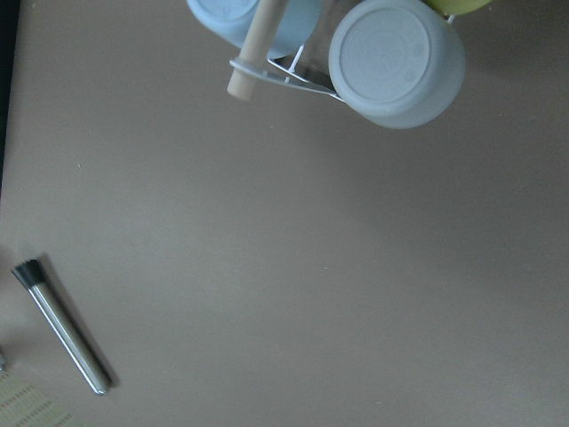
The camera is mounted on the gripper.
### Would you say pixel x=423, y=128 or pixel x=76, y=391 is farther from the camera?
pixel x=76, y=391

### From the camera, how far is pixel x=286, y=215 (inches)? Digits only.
16.2

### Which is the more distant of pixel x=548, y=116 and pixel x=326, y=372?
pixel x=326, y=372

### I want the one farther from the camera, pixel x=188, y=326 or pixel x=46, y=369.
pixel x=46, y=369

